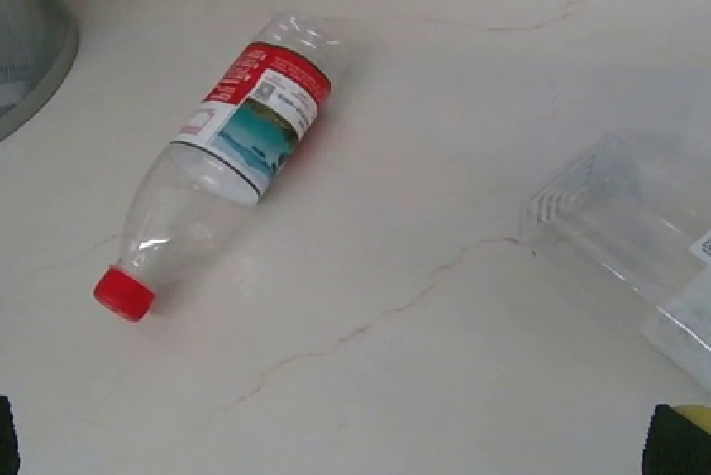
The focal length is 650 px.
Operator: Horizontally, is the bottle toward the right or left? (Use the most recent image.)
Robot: Left.
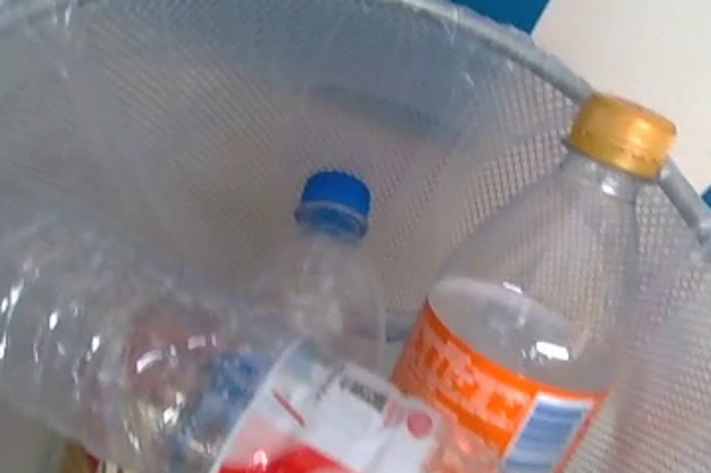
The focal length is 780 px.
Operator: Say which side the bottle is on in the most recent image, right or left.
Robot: Right.
